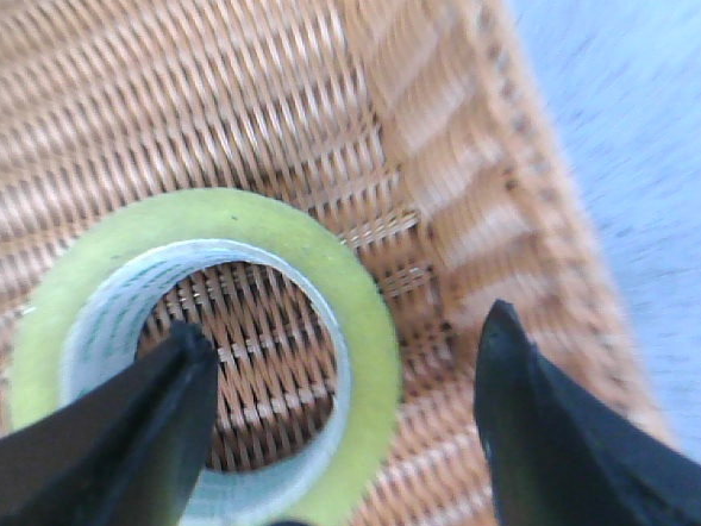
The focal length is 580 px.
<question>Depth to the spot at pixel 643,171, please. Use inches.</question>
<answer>Roughly 9 inches.</answer>
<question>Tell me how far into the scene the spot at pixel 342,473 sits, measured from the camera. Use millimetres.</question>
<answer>Roughly 171 millimetres.</answer>
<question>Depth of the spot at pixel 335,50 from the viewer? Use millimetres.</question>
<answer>Roughly 232 millimetres.</answer>
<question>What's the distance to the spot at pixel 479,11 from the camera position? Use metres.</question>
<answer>Roughly 0.17 metres.</answer>
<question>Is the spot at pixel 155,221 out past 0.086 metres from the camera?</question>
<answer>Yes.</answer>
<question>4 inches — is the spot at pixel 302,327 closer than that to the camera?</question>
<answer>No.</answer>
